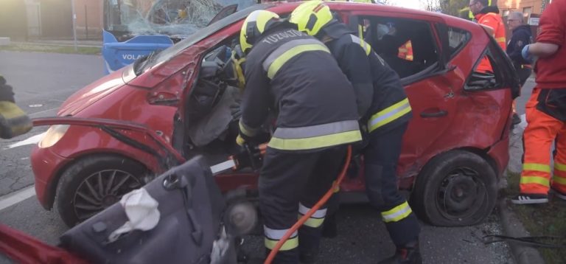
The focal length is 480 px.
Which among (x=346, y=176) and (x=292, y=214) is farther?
(x=346, y=176)

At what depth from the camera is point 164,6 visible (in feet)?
23.1

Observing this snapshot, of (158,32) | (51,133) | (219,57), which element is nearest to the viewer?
(51,133)

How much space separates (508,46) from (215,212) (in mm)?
6093

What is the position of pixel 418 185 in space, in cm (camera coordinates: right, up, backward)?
(100, -39, -355)

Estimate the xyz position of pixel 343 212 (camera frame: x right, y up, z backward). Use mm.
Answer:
(485, -651, -3895)

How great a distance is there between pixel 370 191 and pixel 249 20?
49.3 inches

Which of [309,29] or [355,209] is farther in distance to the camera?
[355,209]

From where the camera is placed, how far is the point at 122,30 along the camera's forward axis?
7105mm

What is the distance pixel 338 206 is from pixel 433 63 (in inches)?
51.8

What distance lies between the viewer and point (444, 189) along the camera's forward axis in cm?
354

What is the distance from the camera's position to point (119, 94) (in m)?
3.10

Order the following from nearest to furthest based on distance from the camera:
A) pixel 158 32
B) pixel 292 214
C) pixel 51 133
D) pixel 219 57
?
pixel 292 214 < pixel 51 133 < pixel 219 57 < pixel 158 32

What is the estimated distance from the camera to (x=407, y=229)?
9.66ft

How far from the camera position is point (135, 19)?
23.4 feet

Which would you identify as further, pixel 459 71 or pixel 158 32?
pixel 158 32

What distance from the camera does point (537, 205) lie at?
3.79m

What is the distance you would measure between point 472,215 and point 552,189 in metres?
0.93

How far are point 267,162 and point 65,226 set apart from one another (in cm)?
185

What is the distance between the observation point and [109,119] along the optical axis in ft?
9.06

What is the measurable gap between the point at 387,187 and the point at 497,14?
4.43 meters

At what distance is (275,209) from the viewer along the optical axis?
2631mm

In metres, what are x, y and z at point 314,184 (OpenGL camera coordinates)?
(0.19, -0.32, -2.92)
